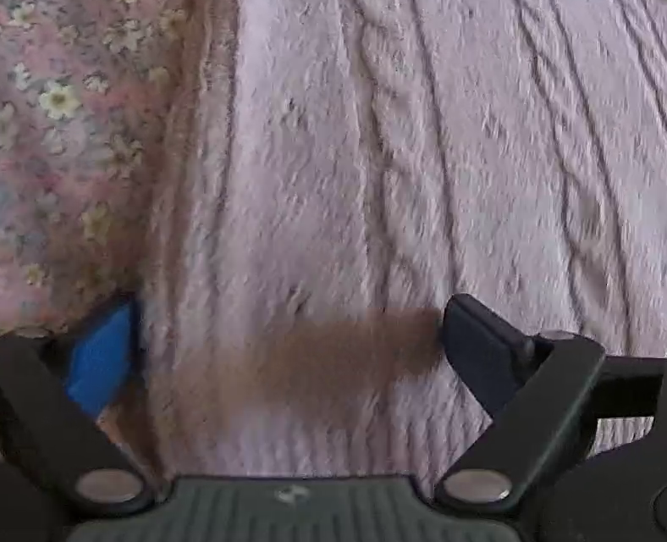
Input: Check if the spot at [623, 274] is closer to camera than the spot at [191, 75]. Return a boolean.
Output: false
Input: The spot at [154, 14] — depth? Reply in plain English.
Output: The spot at [154, 14] is at a depth of 16.9 cm.
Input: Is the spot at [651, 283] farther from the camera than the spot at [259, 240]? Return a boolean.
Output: true
